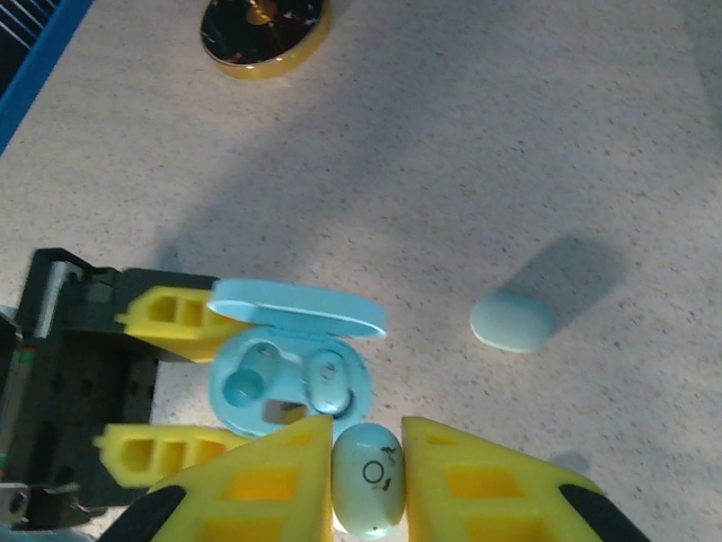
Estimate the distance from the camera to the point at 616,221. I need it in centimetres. 36.1 cm
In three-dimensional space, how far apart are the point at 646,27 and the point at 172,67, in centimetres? 51.3 cm
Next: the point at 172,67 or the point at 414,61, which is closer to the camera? the point at 414,61
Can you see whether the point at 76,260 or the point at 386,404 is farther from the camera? the point at 386,404
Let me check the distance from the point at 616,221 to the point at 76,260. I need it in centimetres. 37.5 cm
